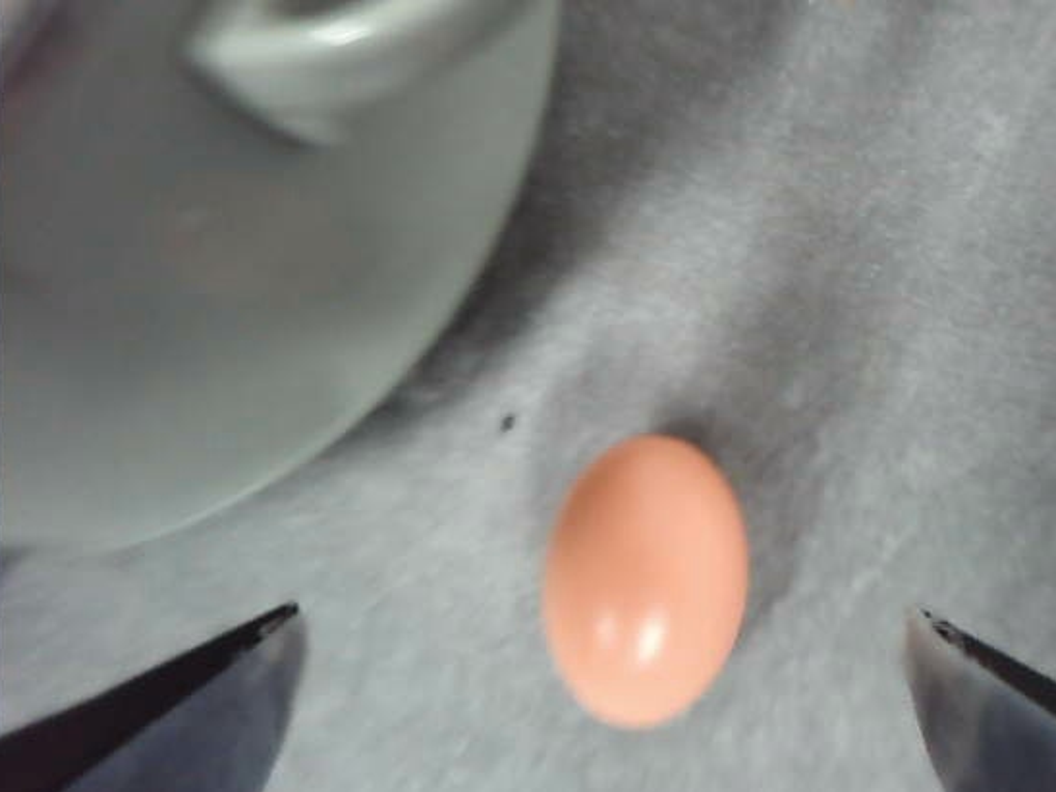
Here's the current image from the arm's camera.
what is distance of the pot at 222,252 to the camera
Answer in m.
Approx. 0.121 meters.
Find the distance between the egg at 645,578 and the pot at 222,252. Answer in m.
Approx. 0.093 meters.
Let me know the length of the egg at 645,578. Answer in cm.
Approx. 6.0 centimeters.
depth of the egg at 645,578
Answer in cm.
Approx. 16.9 centimeters.
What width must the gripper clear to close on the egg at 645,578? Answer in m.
Approx. 0.042 meters.
